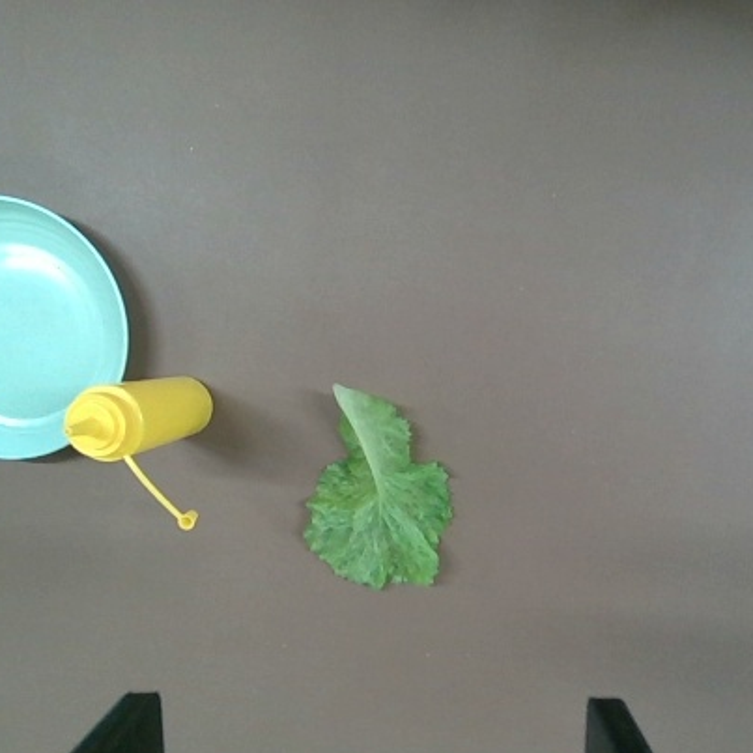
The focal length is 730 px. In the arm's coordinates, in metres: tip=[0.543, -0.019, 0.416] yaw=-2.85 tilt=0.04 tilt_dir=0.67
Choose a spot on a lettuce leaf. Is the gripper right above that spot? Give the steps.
Lettuce leaf: pixel (378, 496)
Going straight down, the gripper lands at: (427, 460)
Error right in the image ~ -0.038 m
Error up in the image ~ -0.026 m
Image right, in the arm's axes = (cos(yaw), sin(yaw)) = (cos(-2.85), sin(-2.85)) = (-0.958, -0.287)
Image up, in the arm's axes = (-sin(yaw), cos(yaw)) = (0.287, -0.958)
Move = error right * image right + error up * image up = -0.038 * (-0.958, -0.287) + (-0.026) * (0.287, -0.958) = (0.029, 0.036) m
Target = tip + move = (0.543, -0.019) + (0.029, 0.036) = (0.572, 0.017) m
Length of the move = sqrt(0.029**2 + 0.036**2) = 0.046 m
Lined up (within 0.02 m)? 0.046 >= 0.02, so no
